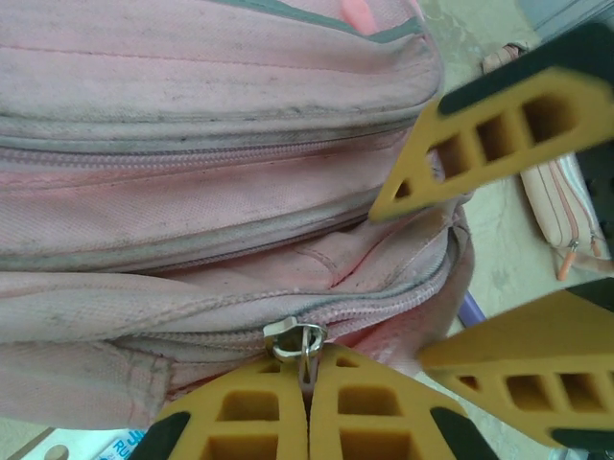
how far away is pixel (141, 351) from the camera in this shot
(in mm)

Roughly 90 mm.

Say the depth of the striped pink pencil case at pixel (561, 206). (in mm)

Roughly 337 mm from the viewpoint.

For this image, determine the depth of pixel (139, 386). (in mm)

Roughly 90 mm.

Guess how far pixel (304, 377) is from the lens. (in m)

Roughly 0.075 m from the viewpoint.

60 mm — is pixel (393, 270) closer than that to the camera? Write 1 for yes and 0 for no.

0

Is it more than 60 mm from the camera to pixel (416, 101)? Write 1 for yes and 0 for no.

1

